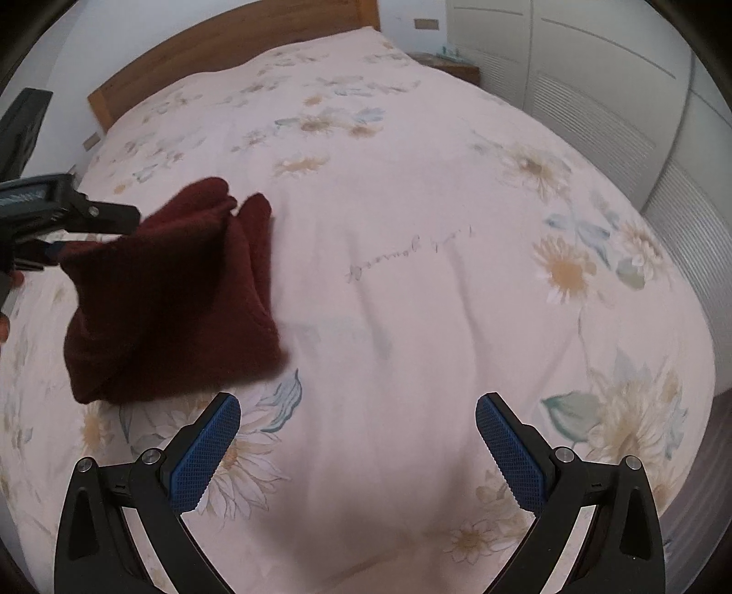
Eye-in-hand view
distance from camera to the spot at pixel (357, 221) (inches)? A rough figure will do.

The range from the camera to the spot at pixel (357, 221) is 11 in.

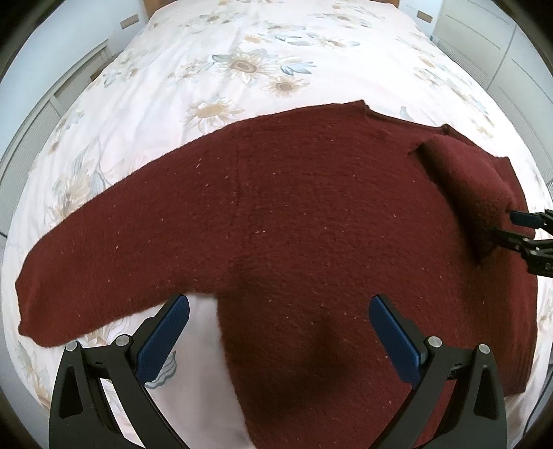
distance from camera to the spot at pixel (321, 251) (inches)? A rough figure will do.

The range from the camera to the spot at pixel (321, 251) is 5 in.

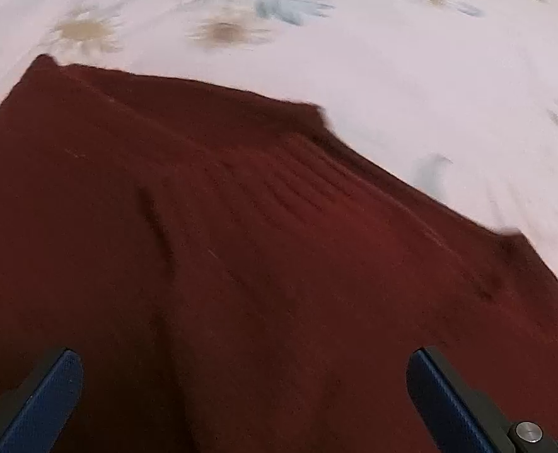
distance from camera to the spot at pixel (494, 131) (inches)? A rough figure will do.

The range from the camera to the spot at pixel (494, 131) is 12 in.

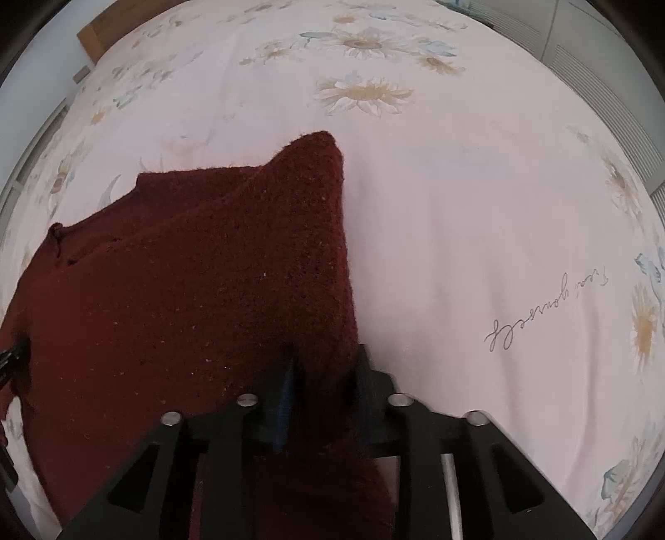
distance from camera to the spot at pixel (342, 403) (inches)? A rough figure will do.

The range from the camera to the spot at pixel (342, 403) is 4 in.

